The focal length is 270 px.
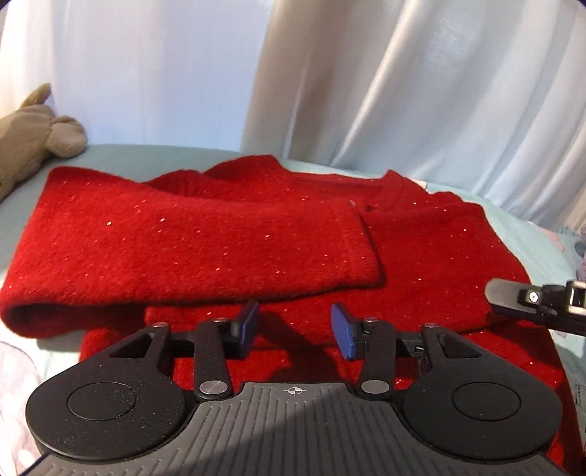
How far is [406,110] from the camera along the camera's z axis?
0.357m

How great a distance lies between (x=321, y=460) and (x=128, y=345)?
0.069m

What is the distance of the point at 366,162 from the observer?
0.427 metres

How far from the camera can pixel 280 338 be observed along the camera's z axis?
16.2 cm

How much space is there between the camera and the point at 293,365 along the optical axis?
15.3 cm

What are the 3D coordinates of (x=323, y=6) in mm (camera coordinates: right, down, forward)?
(39, -291, 245)

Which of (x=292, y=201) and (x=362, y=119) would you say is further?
(x=362, y=119)

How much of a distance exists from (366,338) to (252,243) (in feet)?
0.375

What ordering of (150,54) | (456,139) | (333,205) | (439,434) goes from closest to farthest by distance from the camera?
1. (439,434)
2. (333,205)
3. (150,54)
4. (456,139)

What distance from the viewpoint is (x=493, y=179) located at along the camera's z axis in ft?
1.457

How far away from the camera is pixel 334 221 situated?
0.223 meters

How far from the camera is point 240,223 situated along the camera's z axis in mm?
193

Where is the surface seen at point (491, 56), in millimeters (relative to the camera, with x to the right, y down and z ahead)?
(317, -292, 270)

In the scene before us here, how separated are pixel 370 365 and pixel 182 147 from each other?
15.10 inches

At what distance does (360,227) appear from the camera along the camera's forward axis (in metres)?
0.226

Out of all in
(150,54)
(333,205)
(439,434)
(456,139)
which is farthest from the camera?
(456,139)

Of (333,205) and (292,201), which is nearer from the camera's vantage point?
(333,205)

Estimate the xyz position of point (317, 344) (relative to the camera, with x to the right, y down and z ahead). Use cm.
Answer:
(1.6, 6.6, 16.5)

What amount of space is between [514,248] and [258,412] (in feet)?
1.505

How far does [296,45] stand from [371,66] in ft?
0.356

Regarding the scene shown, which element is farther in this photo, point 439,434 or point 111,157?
point 111,157

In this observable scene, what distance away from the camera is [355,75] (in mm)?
329

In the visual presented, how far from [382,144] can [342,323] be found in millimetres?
368
